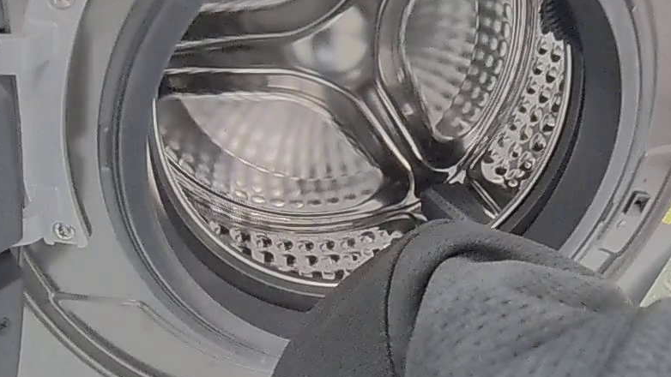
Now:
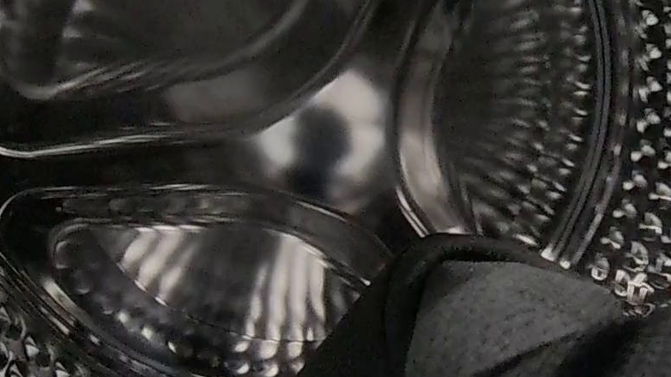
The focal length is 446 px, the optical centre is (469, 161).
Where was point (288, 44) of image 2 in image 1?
out of view
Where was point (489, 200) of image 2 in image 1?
[431, 91]
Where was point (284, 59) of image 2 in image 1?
[315, 3]
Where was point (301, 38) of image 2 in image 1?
out of view
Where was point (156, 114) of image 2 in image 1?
[241, 31]
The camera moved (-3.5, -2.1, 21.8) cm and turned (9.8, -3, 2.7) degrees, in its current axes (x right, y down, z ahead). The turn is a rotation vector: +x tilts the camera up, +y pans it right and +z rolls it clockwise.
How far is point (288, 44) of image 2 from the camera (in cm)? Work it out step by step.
Match in image 1: out of view, so can't triangulate
Estimated depth ≈ 23.5 cm
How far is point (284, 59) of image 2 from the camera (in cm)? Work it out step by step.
Match in image 1: (315, 3)
Lens distortion: too large to triangulate
Estimated depth ≈ 23.5 cm
